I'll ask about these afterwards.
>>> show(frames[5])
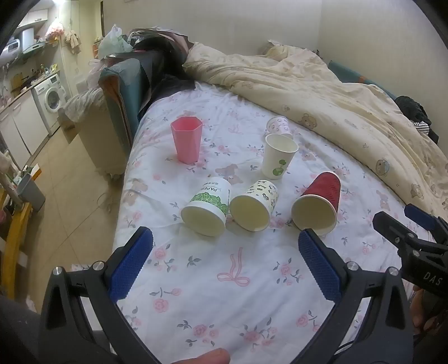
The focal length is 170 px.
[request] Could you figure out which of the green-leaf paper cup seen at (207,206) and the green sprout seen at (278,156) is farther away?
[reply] The green sprout.
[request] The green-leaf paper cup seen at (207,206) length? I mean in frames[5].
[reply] 9.3cm.
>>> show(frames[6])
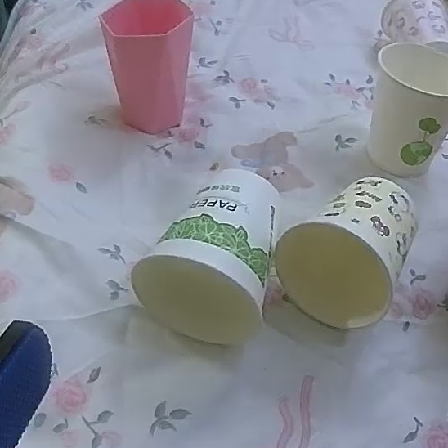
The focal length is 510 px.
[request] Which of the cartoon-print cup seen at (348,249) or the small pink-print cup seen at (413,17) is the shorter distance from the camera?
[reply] The cartoon-print cup.
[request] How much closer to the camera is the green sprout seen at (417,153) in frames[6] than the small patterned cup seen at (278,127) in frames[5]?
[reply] 8.7cm.
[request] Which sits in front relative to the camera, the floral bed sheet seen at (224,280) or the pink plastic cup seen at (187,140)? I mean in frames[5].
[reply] The floral bed sheet.
